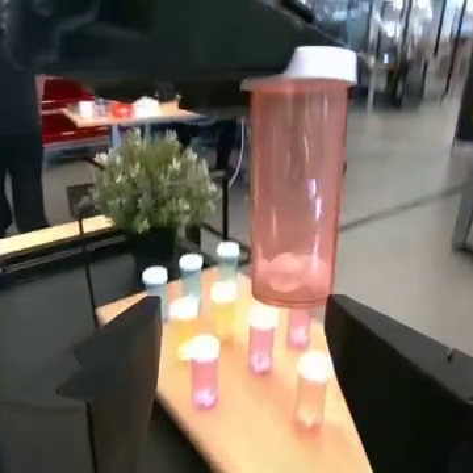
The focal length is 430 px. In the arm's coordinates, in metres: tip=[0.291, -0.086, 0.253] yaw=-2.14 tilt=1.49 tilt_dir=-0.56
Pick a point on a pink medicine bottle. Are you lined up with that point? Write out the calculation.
Pink medicine bottle: pixel (300, 97)
Going straight down, the gripper lands: below the image
Offset right in the image: about 0.023 m
Offset up in the image: about 0.046 m
Image right, in the arm's axes = (cos(yaw), sin(yaw)) = (cos(-2.14), sin(-2.14)) = (-0.539, -0.842)
Image up, in the arm's axes = (-sin(yaw), cos(yaw)) = (0.842, -0.539)
Move = offset right * image right + offset up * image up = 0.023 * (-0.539, -0.842) + 0.046 * (0.842, -0.539) = (0.026, -0.044) m
Target = tip + move = (0.291, -0.086) + (0.026, -0.044) = (0.317, -0.130) m
Distance to move = sqrt(0.026^2 + (-0.044)^2) = 0.051 m
Lined up (within 0.02 m)? 0.051 >= 0.02, so no
